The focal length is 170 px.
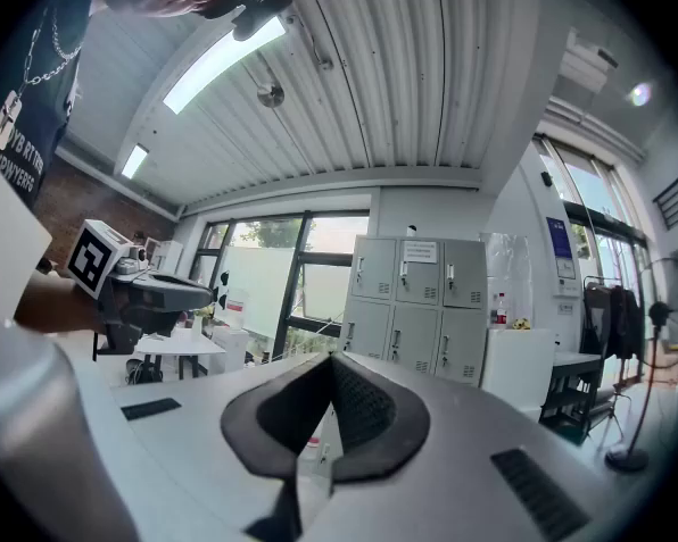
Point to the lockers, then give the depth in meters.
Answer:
(415,309), 0.999 meters

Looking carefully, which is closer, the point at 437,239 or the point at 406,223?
the point at 437,239

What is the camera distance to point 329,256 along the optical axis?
6.913 feet

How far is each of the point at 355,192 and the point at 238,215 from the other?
227.1 centimetres

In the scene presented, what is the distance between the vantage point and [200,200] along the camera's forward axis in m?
3.035

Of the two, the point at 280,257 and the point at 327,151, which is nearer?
the point at 327,151

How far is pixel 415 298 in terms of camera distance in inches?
40.10

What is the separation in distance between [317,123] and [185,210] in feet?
13.246

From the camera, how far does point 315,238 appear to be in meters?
2.337

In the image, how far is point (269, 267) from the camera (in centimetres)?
239.1

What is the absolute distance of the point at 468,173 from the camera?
1455mm

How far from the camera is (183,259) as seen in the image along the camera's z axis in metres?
2.862

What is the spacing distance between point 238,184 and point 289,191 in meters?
1.101

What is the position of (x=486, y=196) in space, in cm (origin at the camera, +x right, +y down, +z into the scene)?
(159.6, -79.7, 144.3)

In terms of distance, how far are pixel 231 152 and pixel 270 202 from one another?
896 millimetres

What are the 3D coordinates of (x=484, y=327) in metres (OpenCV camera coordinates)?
(0.868, 0.342, 0.833)

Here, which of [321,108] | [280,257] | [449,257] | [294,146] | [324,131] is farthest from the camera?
[280,257]

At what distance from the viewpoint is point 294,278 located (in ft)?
7.046
